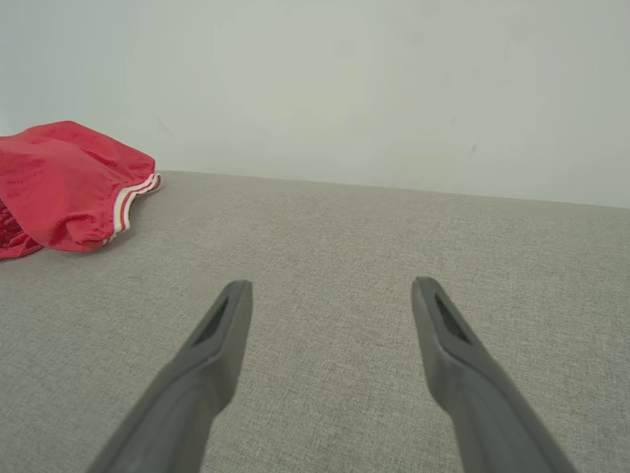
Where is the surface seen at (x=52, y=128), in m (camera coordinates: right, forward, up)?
(-0.310, 0.509, 0.126)

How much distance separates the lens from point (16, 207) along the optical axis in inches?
14.66

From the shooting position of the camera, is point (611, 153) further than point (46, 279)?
Yes

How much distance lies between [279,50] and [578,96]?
42.9 centimetres

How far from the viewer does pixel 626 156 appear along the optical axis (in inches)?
19.44

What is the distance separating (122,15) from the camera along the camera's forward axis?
758mm

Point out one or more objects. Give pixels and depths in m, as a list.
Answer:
- red garment (28,192): 0.378 m

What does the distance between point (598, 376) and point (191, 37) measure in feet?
2.451

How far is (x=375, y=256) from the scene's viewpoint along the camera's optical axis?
31.9 centimetres

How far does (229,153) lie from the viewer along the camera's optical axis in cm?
78.8

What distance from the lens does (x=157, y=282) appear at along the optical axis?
0.329 m

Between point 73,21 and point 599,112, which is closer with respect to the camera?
point 599,112

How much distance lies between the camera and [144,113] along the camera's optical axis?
83.9 cm

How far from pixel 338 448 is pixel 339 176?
1.810ft

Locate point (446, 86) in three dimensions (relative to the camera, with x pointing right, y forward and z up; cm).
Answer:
(18.2, 56.2, 20.6)

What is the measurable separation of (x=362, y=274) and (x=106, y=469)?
0.816 feet

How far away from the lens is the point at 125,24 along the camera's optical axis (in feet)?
2.509

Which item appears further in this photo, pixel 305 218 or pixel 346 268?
pixel 305 218
